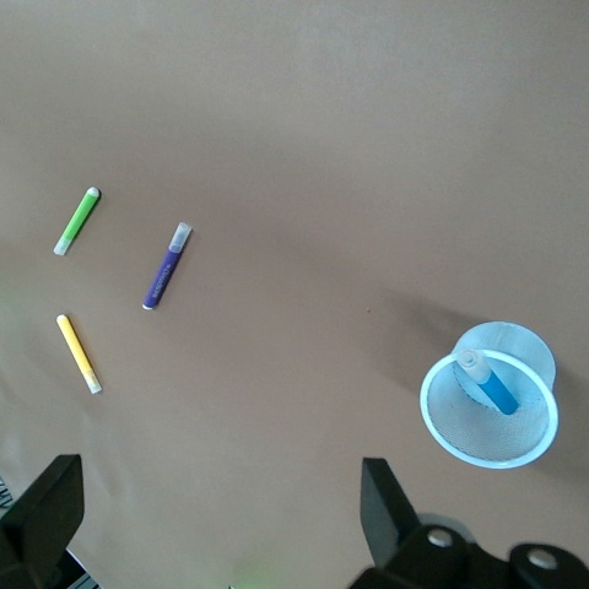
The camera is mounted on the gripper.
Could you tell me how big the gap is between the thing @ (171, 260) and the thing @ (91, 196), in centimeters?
13 centimetres
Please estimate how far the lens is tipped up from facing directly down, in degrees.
32°
